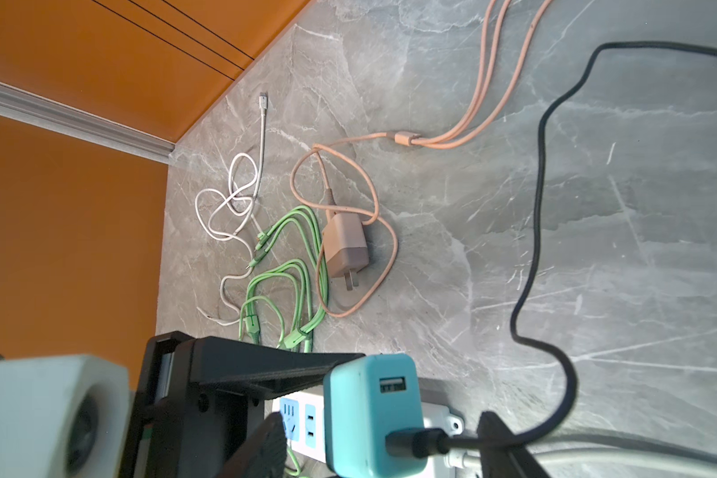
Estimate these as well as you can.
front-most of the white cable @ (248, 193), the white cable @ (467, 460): The white cable @ (467, 460).
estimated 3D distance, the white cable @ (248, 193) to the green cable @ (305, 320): 22.4 cm.
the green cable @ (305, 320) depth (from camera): 33.5 cm.
